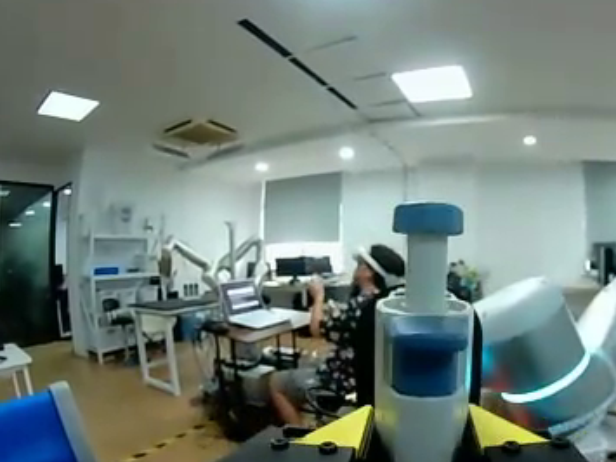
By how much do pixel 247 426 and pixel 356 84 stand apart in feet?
9.31

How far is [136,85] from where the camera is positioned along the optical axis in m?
2.86

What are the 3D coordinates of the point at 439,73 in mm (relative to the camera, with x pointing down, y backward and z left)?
(-1290, -2635, -970)

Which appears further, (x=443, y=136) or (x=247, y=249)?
(x=443, y=136)

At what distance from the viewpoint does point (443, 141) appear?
13.703ft

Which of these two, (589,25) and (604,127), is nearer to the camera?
(589,25)

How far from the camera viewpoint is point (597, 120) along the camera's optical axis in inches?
106.93

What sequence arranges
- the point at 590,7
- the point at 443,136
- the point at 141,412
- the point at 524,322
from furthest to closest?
the point at 443,136
the point at 141,412
the point at 590,7
the point at 524,322

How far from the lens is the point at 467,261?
187.40 inches

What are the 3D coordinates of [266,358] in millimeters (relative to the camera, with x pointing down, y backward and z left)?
(1033, -2936, 383)

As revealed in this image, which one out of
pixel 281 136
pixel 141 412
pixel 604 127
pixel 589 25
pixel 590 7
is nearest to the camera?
pixel 590 7

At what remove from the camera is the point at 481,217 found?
4713mm

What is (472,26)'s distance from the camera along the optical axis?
6.529ft

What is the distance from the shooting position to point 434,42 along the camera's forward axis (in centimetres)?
226.0

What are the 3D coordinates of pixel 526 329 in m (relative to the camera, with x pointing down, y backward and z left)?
(0.084, -0.267, -0.185)

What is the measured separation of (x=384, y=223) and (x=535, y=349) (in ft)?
17.54

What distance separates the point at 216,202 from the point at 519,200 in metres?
4.67

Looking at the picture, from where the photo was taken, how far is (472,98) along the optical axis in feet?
10.14

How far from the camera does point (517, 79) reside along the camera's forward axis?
255.1cm

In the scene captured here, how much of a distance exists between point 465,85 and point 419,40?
0.76 m

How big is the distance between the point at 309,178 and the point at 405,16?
169.47 inches

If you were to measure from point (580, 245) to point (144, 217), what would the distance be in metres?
6.05

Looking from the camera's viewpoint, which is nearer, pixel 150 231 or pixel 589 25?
pixel 589 25
